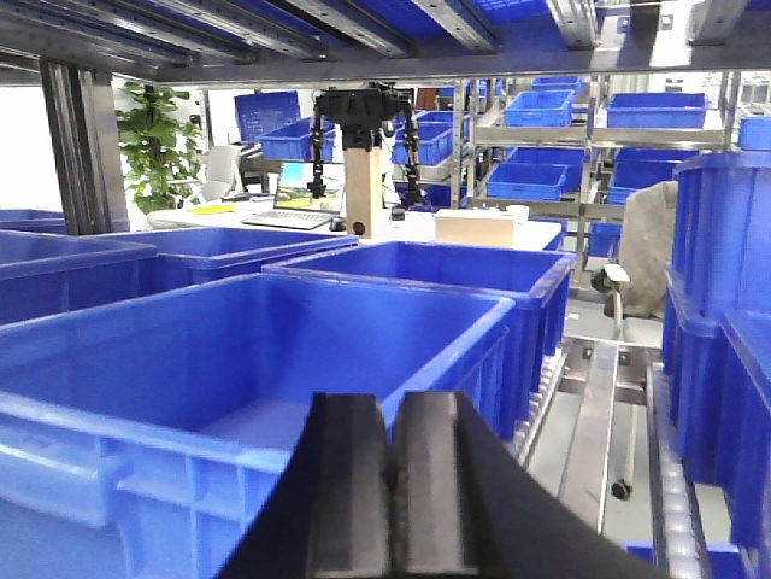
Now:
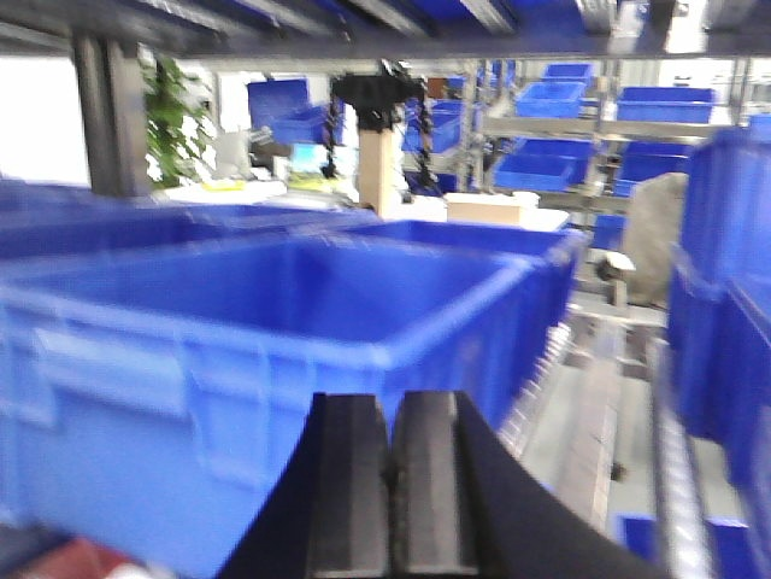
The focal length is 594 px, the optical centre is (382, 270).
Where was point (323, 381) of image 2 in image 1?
[257, 488]
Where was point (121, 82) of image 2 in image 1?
[92, 111]
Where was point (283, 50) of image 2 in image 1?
[260, 70]
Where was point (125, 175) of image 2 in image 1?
[100, 203]
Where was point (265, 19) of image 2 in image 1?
[238, 39]
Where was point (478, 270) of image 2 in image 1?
[460, 309]
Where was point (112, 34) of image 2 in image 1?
[83, 63]
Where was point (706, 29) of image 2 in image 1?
[691, 42]
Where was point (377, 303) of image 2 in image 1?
[356, 342]
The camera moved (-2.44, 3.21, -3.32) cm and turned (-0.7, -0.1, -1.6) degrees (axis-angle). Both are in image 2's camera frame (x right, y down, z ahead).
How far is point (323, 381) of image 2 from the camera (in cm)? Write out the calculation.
Same point in image 1: (257, 488)
Lens distortion: small
Corrected for the turn = (257, 488) rotated by (0.7, 0.1, 1.6) degrees = (253, 476)
Disparity in y = 476 - 381 = 95 px
Pixels from centre = 476 - 270 = 206 px
Depth = (focal length * move down - pixels from centre * move ahead) / disparity = (594 * 3.21 - 206 * (-3.32)) / 95 = (1906.74 - (-683.92)) / 95 = 2590.66 / 95 = 27.3 cm
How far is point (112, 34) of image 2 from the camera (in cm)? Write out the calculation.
Same point in image 1: (83, 63)
Lens distortion: small
Corrected for the turn = (83, 63) rotated by (0.7, 0.1, 1.6) degrees = (89, 47)
Disparity in x = 89 - 112 = -23 px
Pixels from centre = 89 - 382 = -293 px
Depth = (focal length * move right - pixels from centre * move ahead) / disparity = (594 * (-2.44) - (-293) * (-3.32)) / (-23) = (-1449.36 - 972.76) / (-23) = -2422.12 / (-23) = 105.3 cm
